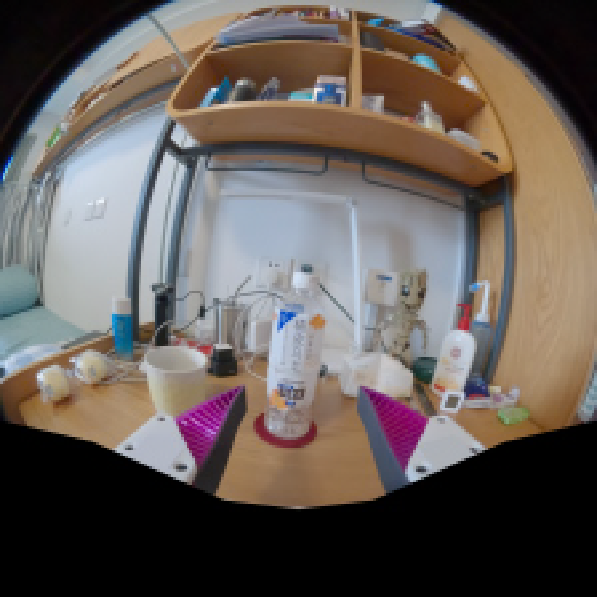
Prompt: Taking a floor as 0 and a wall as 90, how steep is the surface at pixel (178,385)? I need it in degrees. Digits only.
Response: 84

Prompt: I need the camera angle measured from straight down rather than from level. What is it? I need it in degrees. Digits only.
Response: 83

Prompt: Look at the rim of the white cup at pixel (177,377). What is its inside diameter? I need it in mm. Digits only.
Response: 84

